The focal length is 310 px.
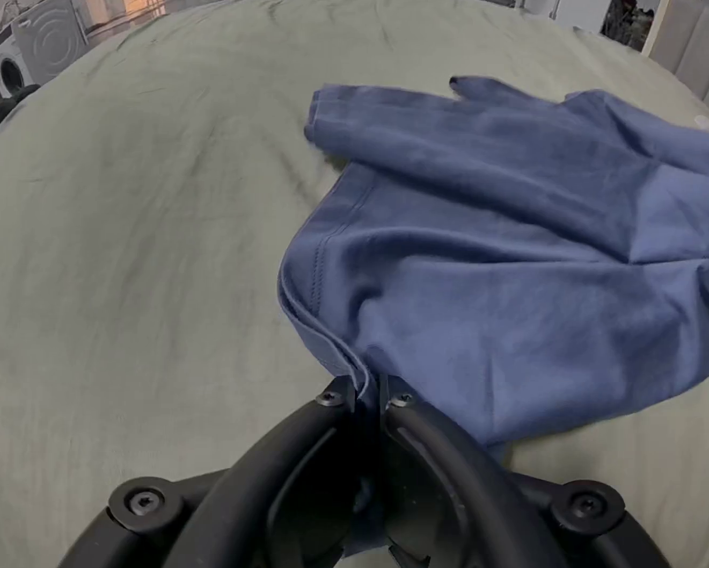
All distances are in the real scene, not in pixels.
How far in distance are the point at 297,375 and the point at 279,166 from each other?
0.129 meters

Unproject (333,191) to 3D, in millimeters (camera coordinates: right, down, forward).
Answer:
(-12, -49, 158)

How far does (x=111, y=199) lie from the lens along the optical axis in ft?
0.562

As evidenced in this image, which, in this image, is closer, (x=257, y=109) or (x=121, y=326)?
(x=121, y=326)

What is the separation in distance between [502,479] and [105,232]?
0.234 metres

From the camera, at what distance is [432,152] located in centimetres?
15.4

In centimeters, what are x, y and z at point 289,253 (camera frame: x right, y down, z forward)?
(-3.0, -1.4, 13.6)

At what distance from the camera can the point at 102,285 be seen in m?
0.140

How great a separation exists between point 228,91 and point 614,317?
1.118 feet

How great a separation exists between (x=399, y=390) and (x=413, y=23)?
0.511m

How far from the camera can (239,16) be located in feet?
1.325

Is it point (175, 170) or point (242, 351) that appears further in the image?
point (175, 170)

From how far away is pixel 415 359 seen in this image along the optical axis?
115mm

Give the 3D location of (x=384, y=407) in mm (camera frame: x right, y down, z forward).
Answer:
(9, 39, 91)

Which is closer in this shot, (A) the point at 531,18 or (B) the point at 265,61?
(B) the point at 265,61

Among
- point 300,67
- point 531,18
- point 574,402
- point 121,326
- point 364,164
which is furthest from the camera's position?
point 531,18

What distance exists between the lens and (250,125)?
204 mm

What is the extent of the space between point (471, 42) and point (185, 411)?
505mm

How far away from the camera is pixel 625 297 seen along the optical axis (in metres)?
0.117

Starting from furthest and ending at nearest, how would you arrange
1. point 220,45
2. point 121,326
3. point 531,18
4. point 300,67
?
point 531,18 → point 220,45 → point 300,67 → point 121,326

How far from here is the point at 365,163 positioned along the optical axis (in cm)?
16.6

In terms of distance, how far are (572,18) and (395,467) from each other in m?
3.543

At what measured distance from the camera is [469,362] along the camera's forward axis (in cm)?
11.3
